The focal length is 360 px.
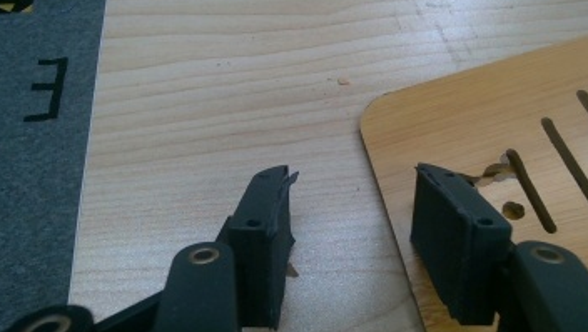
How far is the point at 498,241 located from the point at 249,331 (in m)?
0.070

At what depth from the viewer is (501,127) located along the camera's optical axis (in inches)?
3.95

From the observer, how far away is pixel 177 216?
11.9cm

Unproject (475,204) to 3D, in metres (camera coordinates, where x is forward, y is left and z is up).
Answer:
(0.072, -0.037, -0.008)

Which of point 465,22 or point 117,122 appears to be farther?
point 465,22

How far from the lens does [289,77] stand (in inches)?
5.80

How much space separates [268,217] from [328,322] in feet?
0.156

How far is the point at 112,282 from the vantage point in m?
0.109

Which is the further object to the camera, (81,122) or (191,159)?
(81,122)

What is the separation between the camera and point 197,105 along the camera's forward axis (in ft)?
0.458

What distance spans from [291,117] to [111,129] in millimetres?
65

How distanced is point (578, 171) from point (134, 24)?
0.170 metres

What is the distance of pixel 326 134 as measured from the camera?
134 mm

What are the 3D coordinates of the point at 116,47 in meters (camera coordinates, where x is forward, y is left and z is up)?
(0.153, 0.072, 0.048)

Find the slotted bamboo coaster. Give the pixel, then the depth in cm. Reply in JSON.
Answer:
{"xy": [548, 142], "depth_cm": 9.5}

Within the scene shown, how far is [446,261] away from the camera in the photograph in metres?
0.076

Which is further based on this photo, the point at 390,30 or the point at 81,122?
the point at 81,122

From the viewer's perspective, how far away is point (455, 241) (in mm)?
72
